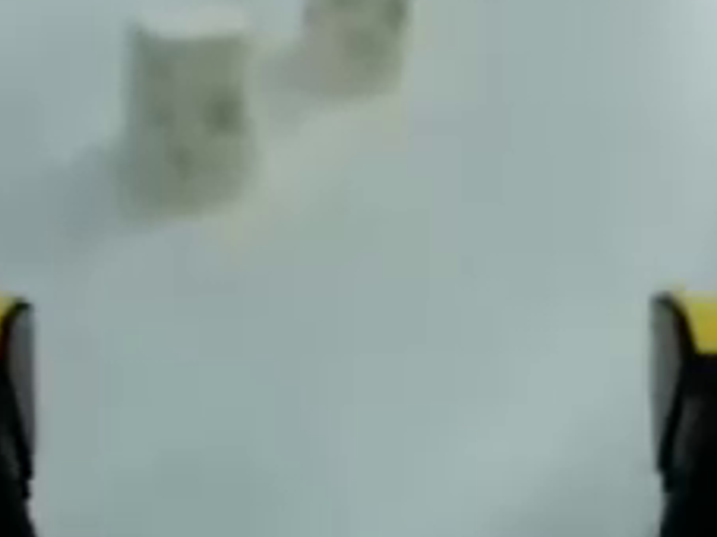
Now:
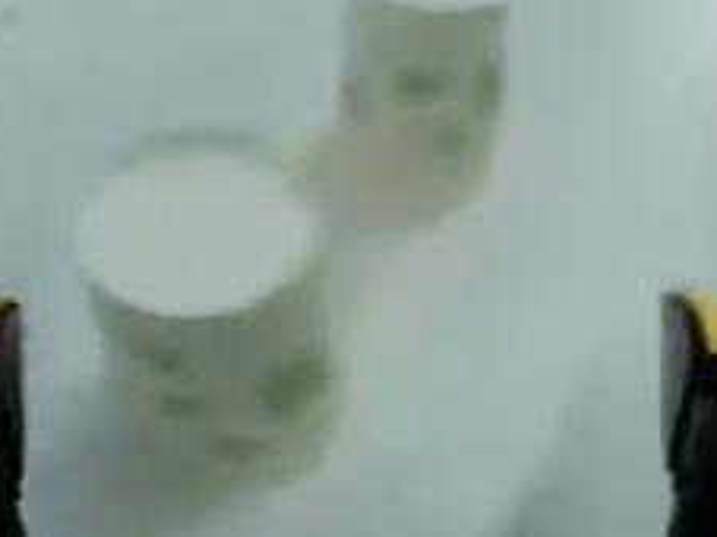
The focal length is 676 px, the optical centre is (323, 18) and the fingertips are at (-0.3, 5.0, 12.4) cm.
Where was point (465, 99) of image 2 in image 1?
[378, 17]
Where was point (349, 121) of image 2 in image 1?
[305, 28]
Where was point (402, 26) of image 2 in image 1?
out of view
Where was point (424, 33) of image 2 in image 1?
out of view
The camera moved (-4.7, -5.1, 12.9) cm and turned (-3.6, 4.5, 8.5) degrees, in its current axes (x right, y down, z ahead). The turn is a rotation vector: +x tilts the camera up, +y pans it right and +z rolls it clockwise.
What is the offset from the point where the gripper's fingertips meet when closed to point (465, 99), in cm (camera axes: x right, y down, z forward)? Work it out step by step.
Match in image 1: (378, 17)
Lens distortion: small
With the camera's turn undone = (378, 17) rotated by (3.6, -4.5, -8.5) degrees = (321, -30)
Shift in x = 321 − 465 = -144 px
Pixels from centre = 321 − 323 = -2 px
Depth = (focal length × move right − pixels from centre × move ahead) / shift = (676 × (-4.7) − (-2) × 12.9) / (-144) = (-3177.2 − (-25.8)) / (-144) = -3151.4 / (-144) = 21.9 cm
Right of the camera = (x − centre x) × depth / focal length = (465 − 323) × 21.9 / 676 = 4.6 cm
Down from the camera = (y − centre y) × depth / focal length = (99 − 18) × 21.9 / 676 = 2.6 cm
Offset = (right, down, depth) − fingertips = (4.6, 2.6, 21.9) − (-0.3, 5.0, 12.4) = (4.9, -2.4, 9.5) cm
Between the fingers? no
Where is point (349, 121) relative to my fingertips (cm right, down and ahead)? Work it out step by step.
Match in image 1: (305, 28)
Lens distortion: small
With the camera's turn undone = (305, 28) rotated by (3.6, -4.5, -8.5) degrees = (250, -8)
Shift in y = -8 − 121 = -129 px
Pixels from centre = -8 − 18 = -26 px
Depth = (focal length × move down − pixels from centre × move ahead) / shift = (676 × (-5.1) − (-26) × 12.9) / (-129) = (-3447.6 − (-335.4)) / (-129) = -3112.2 / (-129) = 24.1 cm
Right of the camera = (x − centre x) × depth / focal length = (349 − 323) × 24.1 / 676 = 0.9 cm
Down from the camera = (y − centre y) × depth / focal length = (121 − 18) × 24.1 / 676 = 3.7 cm
Offset = (right, down, depth) − fingertips = (0.9, 3.7, 24.1) − (-0.3, 5.0, 12.4) = (1.2, -1.3, 11.7) cm
Between the fingers? no
